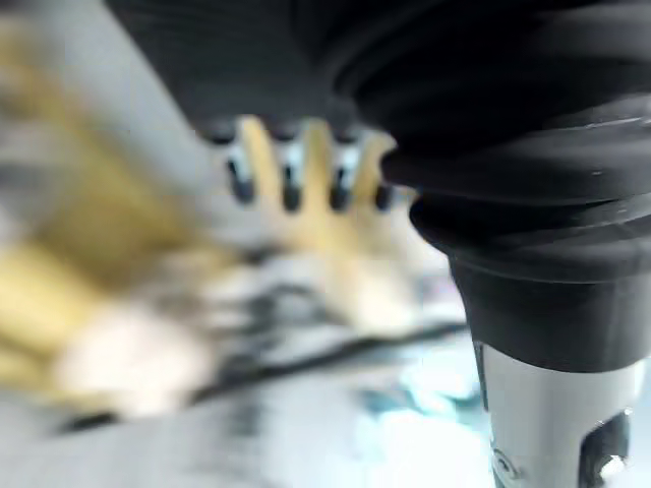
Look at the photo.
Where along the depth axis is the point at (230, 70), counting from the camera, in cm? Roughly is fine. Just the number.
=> 8
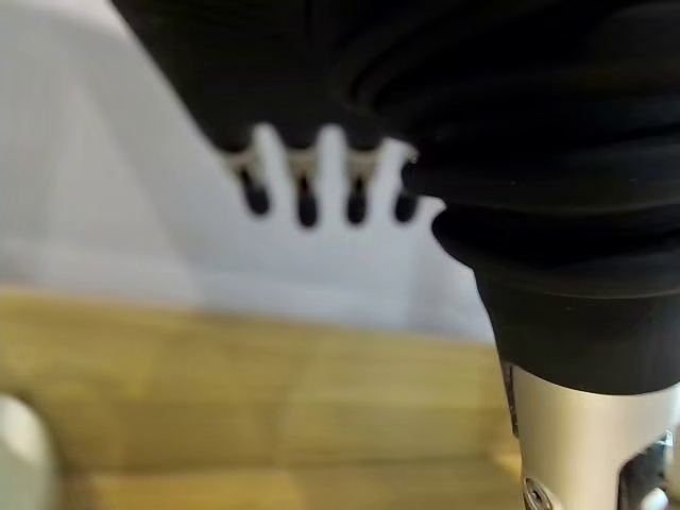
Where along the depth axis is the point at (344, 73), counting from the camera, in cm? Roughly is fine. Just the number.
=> 7
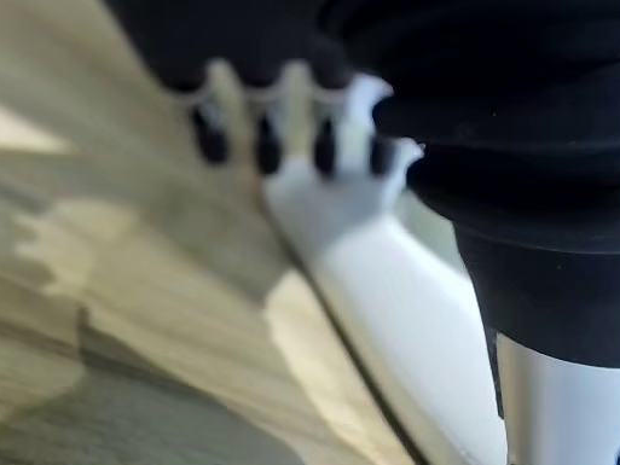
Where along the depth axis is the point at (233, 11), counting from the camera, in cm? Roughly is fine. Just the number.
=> 8
